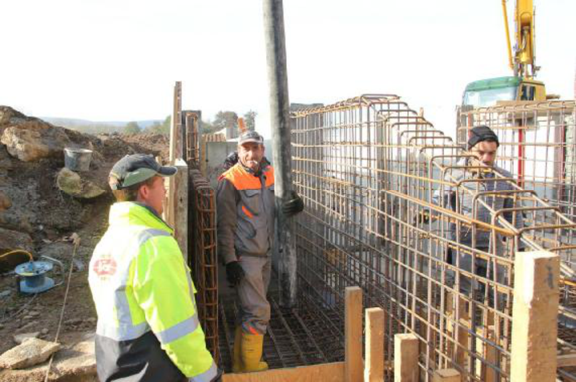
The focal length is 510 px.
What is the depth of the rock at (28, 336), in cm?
410.9
